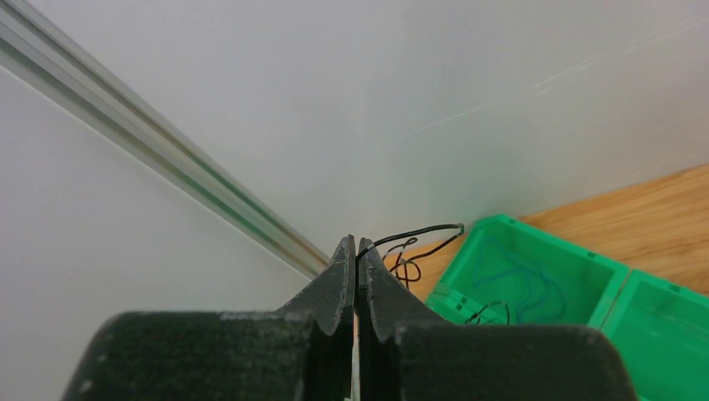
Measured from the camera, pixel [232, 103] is 12 in away.
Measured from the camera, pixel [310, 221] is 18 in away.
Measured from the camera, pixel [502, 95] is 13 in away.
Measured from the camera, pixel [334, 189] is 16 in away.
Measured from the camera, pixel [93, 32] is 10 in away.
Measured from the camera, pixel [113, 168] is 11 in away.
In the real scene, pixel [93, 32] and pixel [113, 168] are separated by 4 in, point to point.
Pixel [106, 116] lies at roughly 11 in from the camera.
